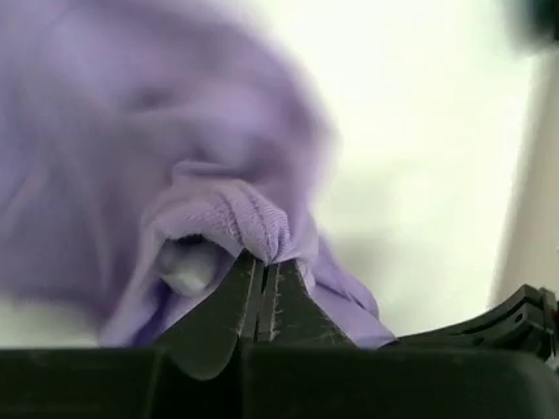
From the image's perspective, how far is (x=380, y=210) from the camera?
51.2 cm

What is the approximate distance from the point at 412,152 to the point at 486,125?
6.85 inches

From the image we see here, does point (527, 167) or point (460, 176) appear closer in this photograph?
point (460, 176)

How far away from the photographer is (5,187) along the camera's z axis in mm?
262

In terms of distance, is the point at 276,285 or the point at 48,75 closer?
the point at 276,285

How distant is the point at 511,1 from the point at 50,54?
562 mm

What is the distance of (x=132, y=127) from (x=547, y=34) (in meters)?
0.581

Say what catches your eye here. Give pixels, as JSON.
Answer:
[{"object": "purple t-shirt", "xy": [233, 213]}]

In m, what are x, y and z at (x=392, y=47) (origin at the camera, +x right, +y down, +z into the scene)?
(0.104, -0.148, 0.465)

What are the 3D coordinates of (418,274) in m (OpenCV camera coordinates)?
(0.164, 0.077, 0.600)

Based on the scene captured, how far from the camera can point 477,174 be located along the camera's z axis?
653 mm

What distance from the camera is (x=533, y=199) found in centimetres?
78.9

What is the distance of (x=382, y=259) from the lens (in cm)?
53.4

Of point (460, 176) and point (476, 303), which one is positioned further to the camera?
point (476, 303)

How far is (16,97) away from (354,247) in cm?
32.8

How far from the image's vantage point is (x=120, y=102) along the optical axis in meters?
0.282

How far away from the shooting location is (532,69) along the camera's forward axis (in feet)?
2.312

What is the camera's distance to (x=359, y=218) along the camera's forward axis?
0.490 m
